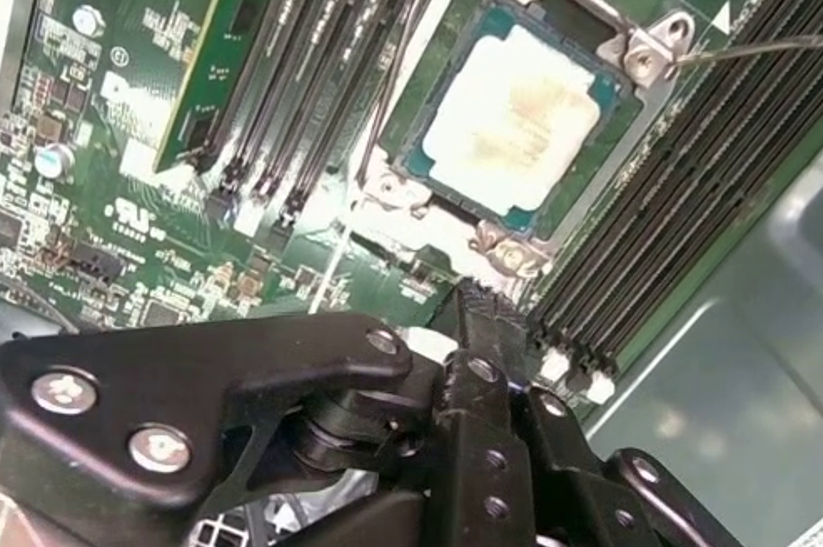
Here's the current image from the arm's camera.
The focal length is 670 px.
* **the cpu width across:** 0.05 m.
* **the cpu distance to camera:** 0.20 m.
